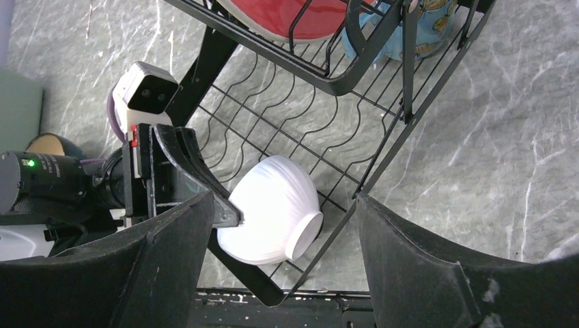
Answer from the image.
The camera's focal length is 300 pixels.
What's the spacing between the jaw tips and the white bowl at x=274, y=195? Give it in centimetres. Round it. 12 cm in a straight line.
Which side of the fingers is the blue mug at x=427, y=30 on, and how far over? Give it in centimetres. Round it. It comes to 14 cm right.
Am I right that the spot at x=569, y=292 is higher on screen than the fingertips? No.
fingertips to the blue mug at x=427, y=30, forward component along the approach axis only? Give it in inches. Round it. 8 in or so.
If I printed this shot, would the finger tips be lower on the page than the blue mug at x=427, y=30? Yes.
